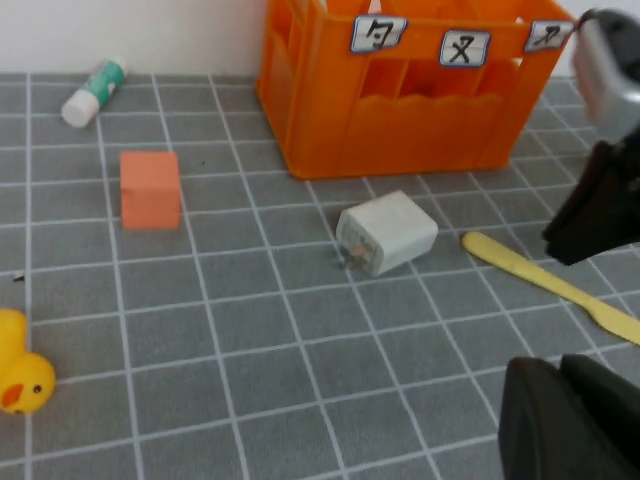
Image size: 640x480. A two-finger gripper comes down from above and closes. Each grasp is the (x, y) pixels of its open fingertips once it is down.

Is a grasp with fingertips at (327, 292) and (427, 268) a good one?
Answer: No

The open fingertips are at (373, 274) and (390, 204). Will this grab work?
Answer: No

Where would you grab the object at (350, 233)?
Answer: [[327, 219], [393, 286]]

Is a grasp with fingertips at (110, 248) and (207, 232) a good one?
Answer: No

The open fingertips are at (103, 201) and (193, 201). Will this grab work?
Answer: Yes

